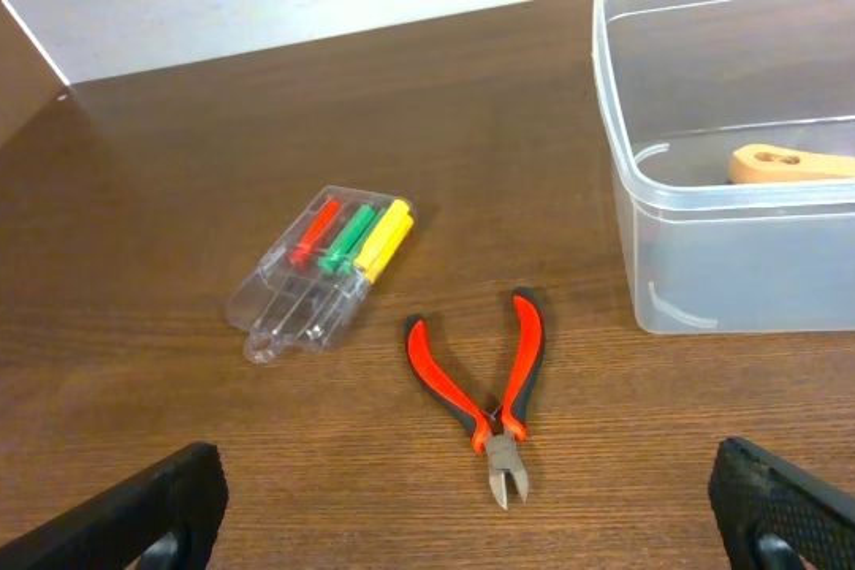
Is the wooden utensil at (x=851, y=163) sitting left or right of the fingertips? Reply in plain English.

It's right for the wooden utensil at (x=851, y=163).

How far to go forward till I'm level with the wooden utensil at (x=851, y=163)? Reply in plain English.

Roughly 20.3 centimetres ahead of the tips.

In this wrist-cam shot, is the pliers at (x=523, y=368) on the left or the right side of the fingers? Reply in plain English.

Looks like right.

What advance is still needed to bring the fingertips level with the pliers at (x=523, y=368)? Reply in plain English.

I'd say 12.7 centimetres.

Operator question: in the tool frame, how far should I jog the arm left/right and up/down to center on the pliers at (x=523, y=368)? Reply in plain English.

It's 2.5 centimetres to the right and 6.7 centimetres down.

